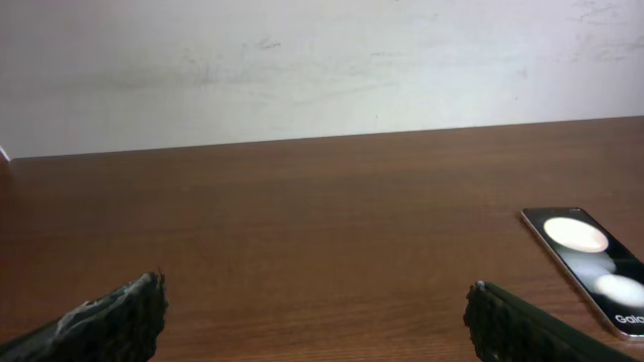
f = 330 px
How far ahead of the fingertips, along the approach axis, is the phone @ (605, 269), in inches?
Looks like 7 inches.
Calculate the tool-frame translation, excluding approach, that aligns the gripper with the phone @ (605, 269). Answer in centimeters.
It's 27 centimeters right and 14 centimeters down in the gripper's frame.
